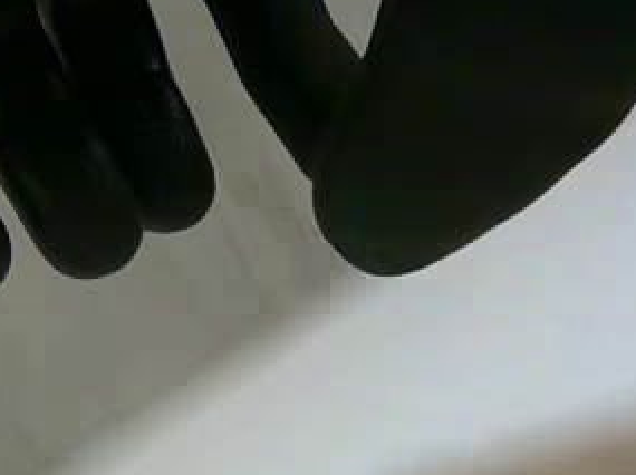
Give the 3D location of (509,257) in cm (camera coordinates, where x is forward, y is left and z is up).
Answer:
(57.5, -11.8, -1.4)

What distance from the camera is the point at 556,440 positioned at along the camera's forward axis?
376 millimetres

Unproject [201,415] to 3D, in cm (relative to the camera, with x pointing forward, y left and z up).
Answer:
(55.9, 7.5, -11.6)

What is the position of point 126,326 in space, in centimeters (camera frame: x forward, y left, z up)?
(65.6, 14.7, -6.9)

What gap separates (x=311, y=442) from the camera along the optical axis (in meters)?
0.46

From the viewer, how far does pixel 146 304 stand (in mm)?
664

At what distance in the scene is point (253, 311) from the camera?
70.9 centimetres

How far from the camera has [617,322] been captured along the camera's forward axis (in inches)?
17.51

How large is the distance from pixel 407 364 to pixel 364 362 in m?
0.04

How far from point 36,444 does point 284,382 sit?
0.21 m

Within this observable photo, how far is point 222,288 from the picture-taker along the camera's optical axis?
2.284ft

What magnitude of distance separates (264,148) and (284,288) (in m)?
0.12

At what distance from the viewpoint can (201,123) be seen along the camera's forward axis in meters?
0.69

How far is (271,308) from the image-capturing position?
0.70 metres

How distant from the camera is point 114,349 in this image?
2.142ft
